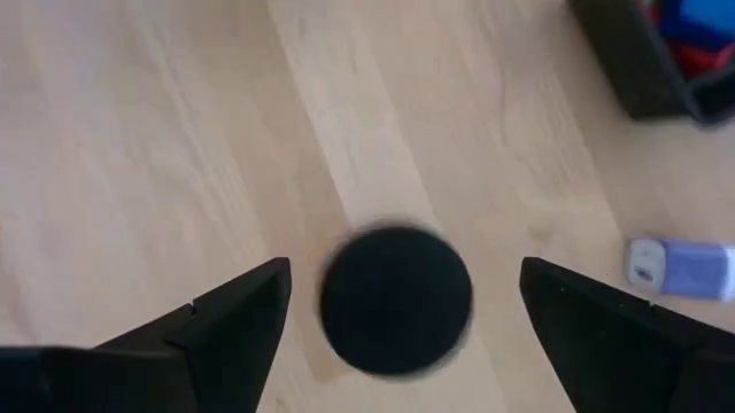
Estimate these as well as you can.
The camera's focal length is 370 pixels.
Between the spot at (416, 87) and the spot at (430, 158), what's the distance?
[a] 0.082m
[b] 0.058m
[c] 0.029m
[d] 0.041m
[d]
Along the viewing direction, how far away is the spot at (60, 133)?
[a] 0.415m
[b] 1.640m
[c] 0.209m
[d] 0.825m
[c]
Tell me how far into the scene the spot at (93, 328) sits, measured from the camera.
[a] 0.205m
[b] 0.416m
[a]
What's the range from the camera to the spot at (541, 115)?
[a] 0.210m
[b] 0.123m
[a]
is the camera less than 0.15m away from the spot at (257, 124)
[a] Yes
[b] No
[b]
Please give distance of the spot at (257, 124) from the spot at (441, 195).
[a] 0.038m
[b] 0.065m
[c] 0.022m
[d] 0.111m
[d]
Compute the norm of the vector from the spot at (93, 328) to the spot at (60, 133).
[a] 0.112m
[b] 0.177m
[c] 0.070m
[a]
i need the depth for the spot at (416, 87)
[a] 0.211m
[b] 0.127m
[a]
